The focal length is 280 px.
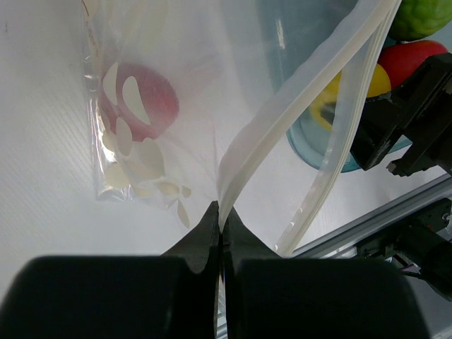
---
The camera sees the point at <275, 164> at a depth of 363 mm.
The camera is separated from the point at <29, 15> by 228 mm.
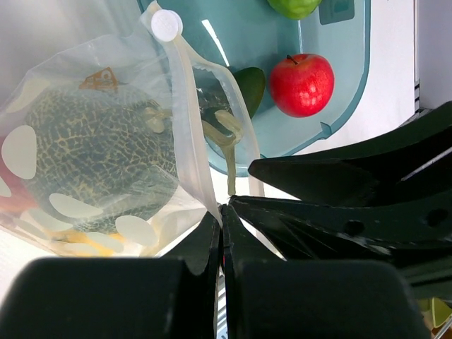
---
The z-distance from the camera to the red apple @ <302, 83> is 323 mm.
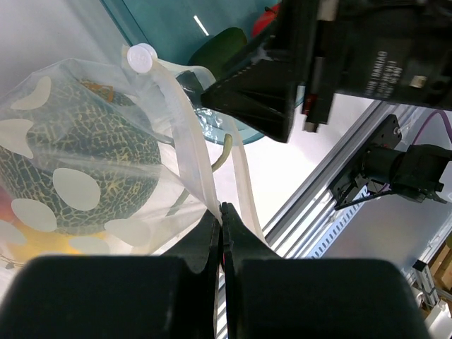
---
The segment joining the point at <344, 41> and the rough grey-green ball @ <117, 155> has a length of 150 mm.
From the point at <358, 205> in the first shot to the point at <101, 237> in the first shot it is 383 mm.
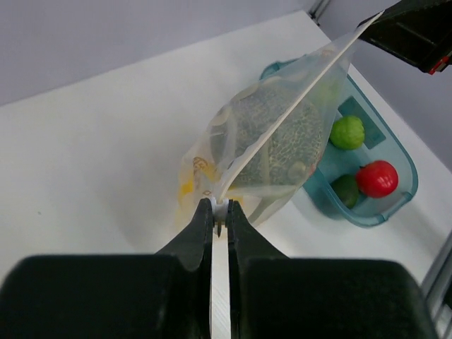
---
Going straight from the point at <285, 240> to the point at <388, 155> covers 311 mm.
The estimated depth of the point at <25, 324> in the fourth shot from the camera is 29 mm.
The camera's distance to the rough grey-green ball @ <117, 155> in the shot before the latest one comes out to 181 mm.
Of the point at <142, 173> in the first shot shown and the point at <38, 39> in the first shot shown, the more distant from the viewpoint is the point at <142, 173> in the first shot shown.
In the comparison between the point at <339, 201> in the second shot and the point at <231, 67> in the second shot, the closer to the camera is the point at <339, 201> in the second shot.
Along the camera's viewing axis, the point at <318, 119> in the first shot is 308 mm out.
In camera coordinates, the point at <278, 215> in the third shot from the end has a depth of 151 mm.
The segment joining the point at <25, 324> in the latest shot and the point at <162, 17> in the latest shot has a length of 557 mm.
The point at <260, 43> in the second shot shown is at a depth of 351 mm.
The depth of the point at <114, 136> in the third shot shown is 182 mm.
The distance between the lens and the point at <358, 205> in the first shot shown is 446 mm.
